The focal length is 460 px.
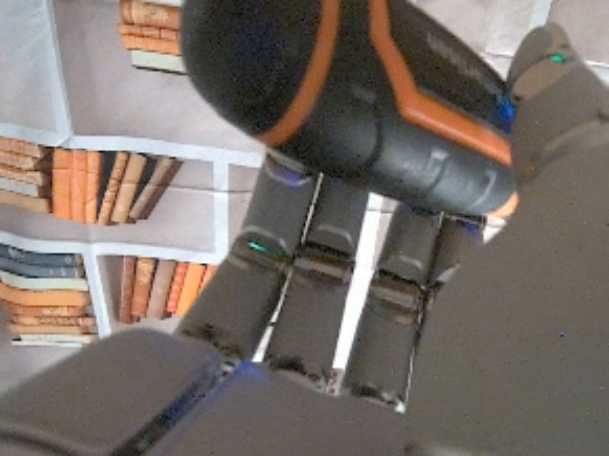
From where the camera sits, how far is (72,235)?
2.153ft

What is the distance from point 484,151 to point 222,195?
20.84 inches

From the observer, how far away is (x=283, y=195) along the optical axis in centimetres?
12.5

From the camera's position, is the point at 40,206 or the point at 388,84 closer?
the point at 388,84

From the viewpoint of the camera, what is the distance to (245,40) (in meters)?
0.089

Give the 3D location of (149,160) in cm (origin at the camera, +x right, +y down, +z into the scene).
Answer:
(-17.8, -7.1, 60.7)

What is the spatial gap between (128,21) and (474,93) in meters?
0.517

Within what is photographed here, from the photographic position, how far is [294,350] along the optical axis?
11.3cm

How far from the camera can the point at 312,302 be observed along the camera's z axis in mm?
119

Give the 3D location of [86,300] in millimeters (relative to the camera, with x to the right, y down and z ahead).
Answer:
(-294, 98, 697)

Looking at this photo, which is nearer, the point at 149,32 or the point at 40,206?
the point at 149,32

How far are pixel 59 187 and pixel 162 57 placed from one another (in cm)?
20.3

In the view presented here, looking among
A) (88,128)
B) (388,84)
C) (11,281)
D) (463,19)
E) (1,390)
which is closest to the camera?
(388,84)

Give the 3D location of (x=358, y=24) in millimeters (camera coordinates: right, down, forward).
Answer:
(11, -36, 94)

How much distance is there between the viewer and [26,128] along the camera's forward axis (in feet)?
1.973

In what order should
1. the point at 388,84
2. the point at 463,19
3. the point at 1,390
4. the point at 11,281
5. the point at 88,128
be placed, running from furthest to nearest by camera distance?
the point at 1,390
the point at 11,281
the point at 88,128
the point at 463,19
the point at 388,84

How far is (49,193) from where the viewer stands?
0.633 meters

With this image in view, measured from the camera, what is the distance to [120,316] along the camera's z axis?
2.313ft

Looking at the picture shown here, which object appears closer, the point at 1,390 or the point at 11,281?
the point at 11,281

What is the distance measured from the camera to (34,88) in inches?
22.91

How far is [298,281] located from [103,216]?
0.576 meters

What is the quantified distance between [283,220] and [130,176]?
1.754 feet
